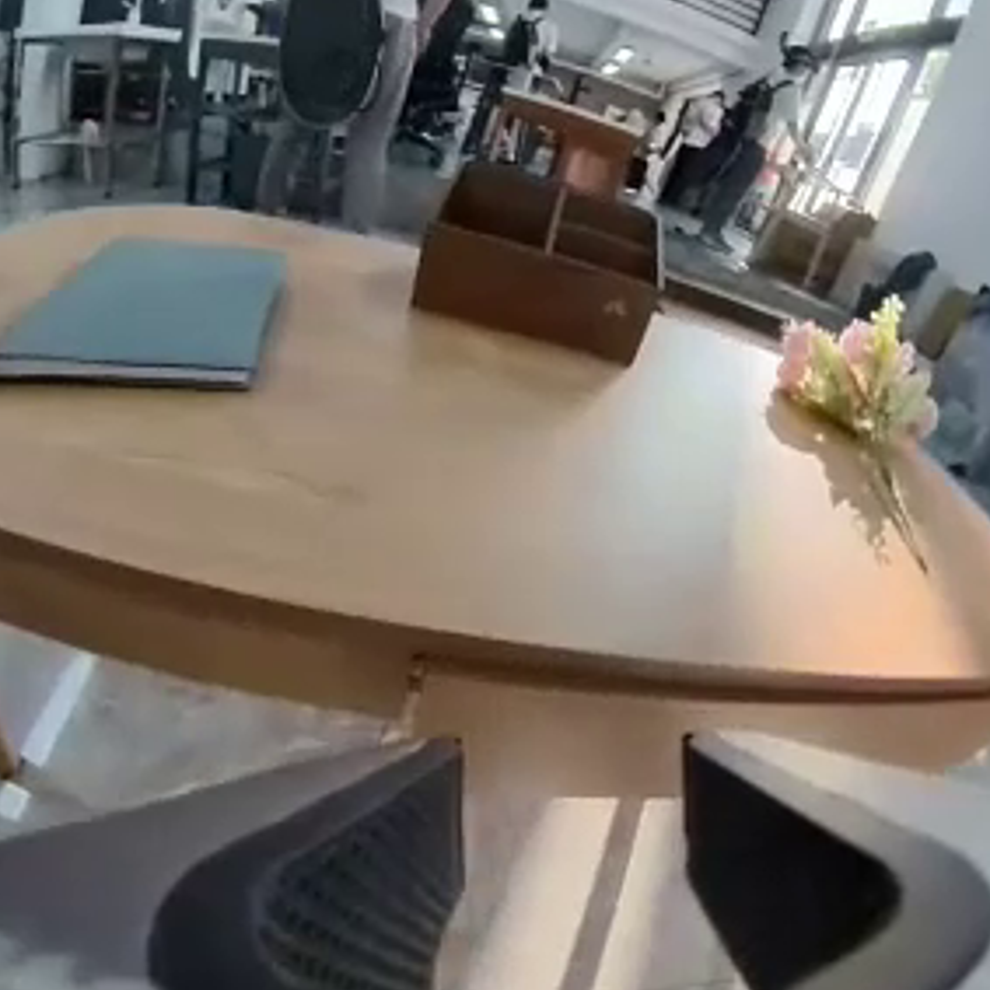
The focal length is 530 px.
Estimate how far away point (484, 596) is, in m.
0.191
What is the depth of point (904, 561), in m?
0.313
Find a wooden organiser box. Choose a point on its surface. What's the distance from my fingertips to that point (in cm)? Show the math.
Where the fingertips would meet: pixel (608, 717), depth ≈ 11.0 cm
Wooden organiser box: pixel (526, 257), depth ≈ 38.3 cm
Ahead = object depth − fingertip depth = 38.3 − 11.0 = 27.3 cm
Right of the fingertips ≈ -4.3 cm
Down from the fingertips ≈ -21.9 cm
Straight-line distance = √(ahead² + right² + down²) = √(27.3² + (-4.3)² + (-21.9)²) = 35.3 cm
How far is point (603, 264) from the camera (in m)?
0.436
